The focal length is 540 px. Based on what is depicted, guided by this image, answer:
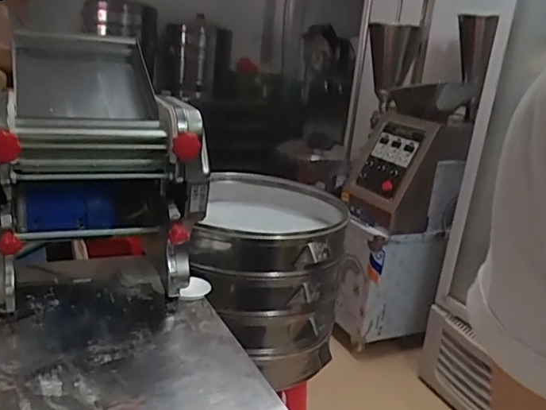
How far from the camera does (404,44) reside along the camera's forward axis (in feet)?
7.78

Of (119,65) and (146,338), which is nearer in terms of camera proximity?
(146,338)

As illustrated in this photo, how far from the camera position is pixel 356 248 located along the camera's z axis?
6.835ft

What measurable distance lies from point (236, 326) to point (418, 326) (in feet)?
4.05

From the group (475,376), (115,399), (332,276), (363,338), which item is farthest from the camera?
(363,338)

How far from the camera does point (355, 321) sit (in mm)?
2257

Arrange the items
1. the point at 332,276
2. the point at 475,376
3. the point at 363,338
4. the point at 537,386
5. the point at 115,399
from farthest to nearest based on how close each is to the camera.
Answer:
1. the point at 363,338
2. the point at 475,376
3. the point at 332,276
4. the point at 115,399
5. the point at 537,386

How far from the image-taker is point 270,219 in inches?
58.31

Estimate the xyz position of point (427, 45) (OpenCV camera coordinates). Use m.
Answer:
(0.662, -0.685, 2.356)

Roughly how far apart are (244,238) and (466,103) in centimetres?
146.6

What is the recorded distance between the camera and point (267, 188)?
4.964 ft

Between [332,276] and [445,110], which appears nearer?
[332,276]

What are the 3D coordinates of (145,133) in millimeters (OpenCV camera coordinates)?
(-206, -116, 862)

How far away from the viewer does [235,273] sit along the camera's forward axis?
1.15m

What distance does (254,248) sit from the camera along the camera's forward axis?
1145 millimetres

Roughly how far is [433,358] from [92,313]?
1.57 m

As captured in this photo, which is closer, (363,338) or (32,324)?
(32,324)

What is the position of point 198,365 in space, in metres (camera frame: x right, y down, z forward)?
(-0.113, 0.241, 0.807)

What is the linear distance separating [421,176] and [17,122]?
158.9 centimetres

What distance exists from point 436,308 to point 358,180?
1.891 ft

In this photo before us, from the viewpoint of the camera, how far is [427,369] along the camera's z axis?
2.14m

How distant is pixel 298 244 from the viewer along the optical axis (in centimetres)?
117.0

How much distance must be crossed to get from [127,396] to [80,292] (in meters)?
0.31
